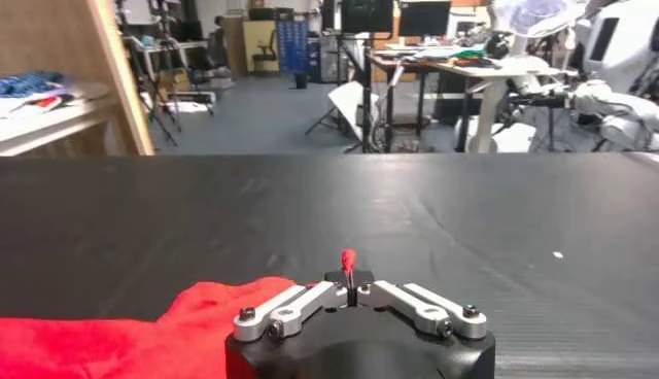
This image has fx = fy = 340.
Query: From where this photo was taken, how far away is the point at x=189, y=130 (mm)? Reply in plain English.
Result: The estimated depth of the point at x=189, y=130 from the camera is 3465 millimeters.
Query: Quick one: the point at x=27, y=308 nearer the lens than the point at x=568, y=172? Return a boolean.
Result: true
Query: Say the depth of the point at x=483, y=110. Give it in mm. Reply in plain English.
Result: The camera is separated from the point at x=483, y=110 by 1452 millimeters.
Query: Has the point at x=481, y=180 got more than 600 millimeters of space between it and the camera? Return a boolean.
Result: false
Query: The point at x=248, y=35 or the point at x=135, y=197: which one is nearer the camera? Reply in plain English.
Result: Of the point at x=248, y=35 and the point at x=135, y=197, the camera is closer to the point at x=135, y=197.
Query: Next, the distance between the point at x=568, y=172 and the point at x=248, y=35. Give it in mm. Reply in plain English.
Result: A string stretched from the point at x=568, y=172 to the point at x=248, y=35 would measure 7274 millimeters.
